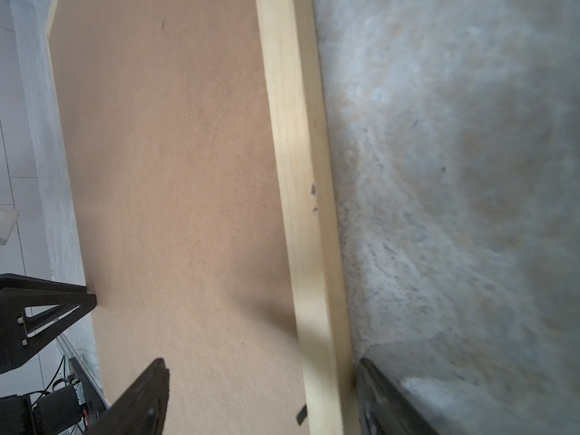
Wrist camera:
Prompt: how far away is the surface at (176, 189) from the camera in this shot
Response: about 0.146 metres

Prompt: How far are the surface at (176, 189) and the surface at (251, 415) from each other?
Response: about 0.128 metres

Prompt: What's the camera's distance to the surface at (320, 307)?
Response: about 0.091 metres

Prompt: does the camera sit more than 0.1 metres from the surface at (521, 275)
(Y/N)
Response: N

